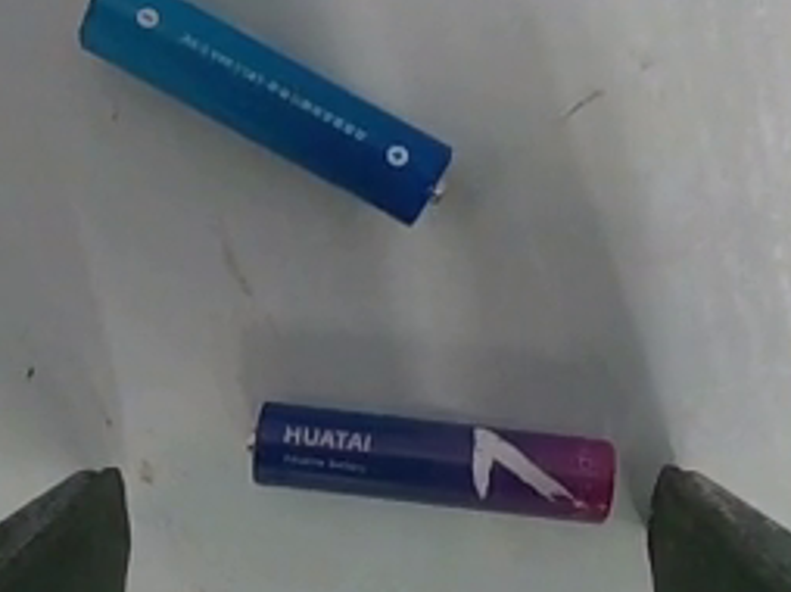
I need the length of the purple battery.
4.4 cm.
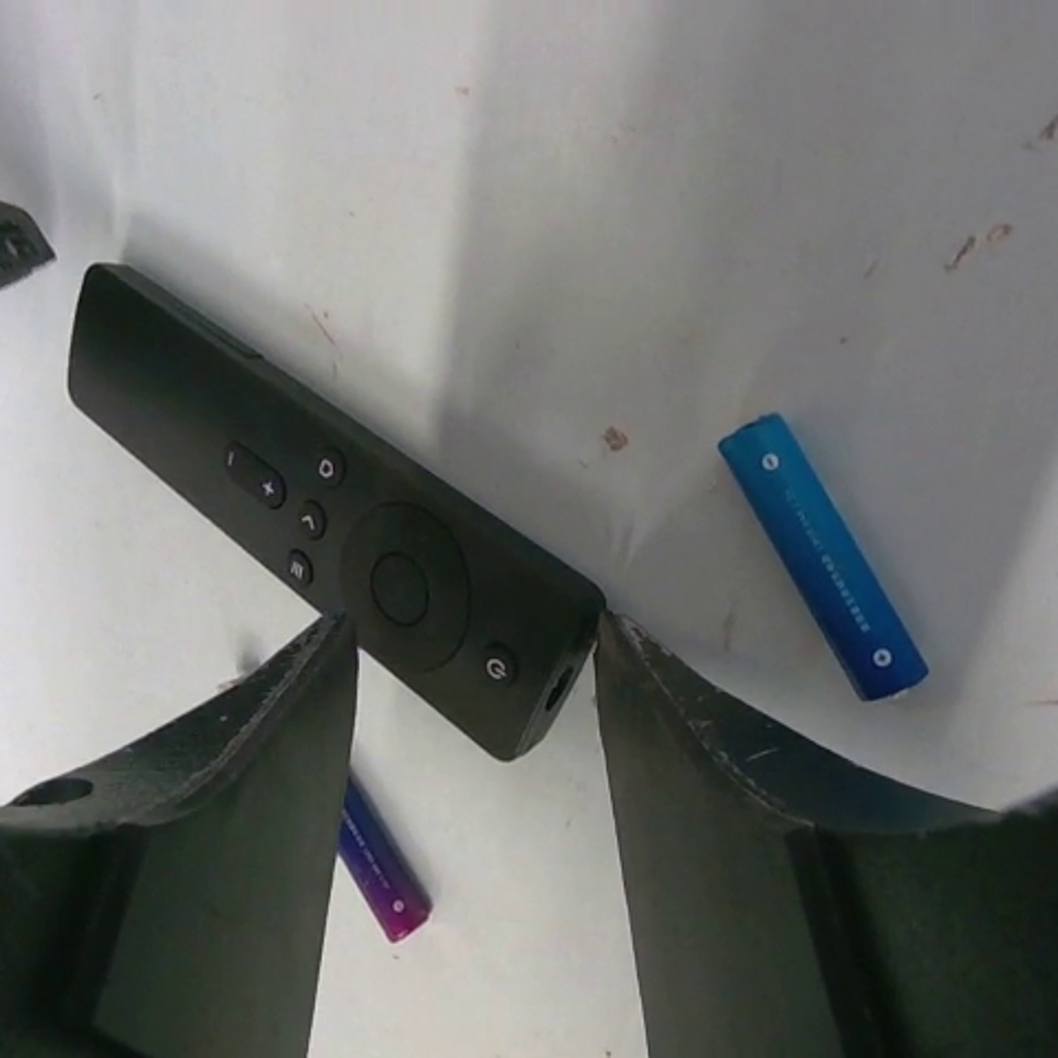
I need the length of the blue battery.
4.3 cm.
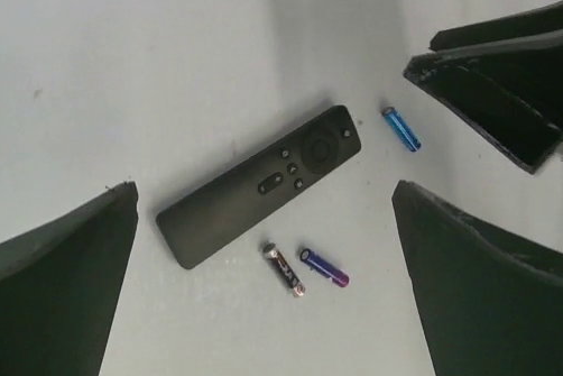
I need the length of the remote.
14.7 cm.
